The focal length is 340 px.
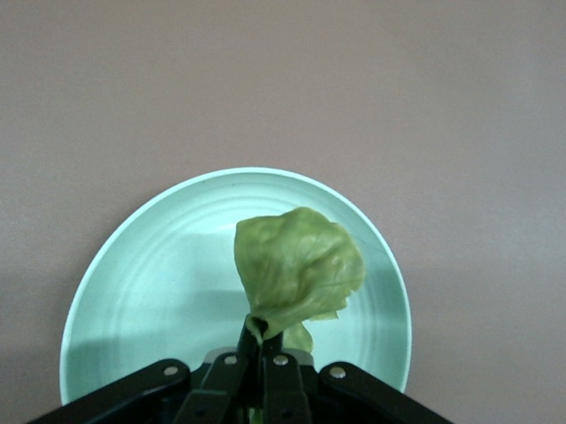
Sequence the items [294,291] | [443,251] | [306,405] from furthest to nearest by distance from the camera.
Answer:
[443,251]
[294,291]
[306,405]

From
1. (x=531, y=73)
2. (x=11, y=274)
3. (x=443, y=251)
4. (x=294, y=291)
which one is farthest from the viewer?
(x=531, y=73)

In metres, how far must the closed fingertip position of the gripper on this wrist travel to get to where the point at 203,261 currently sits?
0.06

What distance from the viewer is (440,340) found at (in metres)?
0.26

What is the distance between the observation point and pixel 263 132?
0.765ft

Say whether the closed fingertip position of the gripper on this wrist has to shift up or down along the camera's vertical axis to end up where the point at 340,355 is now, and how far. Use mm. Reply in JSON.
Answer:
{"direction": "down", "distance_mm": 29}

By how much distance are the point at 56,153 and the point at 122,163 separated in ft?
0.11

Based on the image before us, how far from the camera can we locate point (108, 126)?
20.1 centimetres

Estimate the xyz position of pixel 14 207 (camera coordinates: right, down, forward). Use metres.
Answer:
(-0.145, -0.005, 0.181)

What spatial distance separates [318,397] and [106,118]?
189 millimetres

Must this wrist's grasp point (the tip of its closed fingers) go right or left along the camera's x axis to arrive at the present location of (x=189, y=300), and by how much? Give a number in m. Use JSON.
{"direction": "left", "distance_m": 0.045}

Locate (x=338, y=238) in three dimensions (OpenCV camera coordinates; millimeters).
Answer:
(23, 10, 149)

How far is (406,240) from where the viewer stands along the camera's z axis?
0.856 ft

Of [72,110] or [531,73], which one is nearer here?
[72,110]

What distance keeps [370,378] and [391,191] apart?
178 millimetres

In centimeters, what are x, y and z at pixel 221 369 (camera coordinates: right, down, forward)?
(-2.1, 5.1, 11.3)

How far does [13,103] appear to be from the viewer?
18.7cm

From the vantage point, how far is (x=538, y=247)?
12.11 inches

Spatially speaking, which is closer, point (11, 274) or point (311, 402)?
point (311, 402)

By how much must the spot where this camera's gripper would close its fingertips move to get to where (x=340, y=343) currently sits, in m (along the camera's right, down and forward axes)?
(0.046, 0.021, 0.059)

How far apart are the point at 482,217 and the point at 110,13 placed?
31.3cm

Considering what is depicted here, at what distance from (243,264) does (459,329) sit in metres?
0.21

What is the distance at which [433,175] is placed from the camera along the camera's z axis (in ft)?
0.91

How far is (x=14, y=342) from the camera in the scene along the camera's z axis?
17.5 centimetres

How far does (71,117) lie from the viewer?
19.5cm

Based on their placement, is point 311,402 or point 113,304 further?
point 113,304
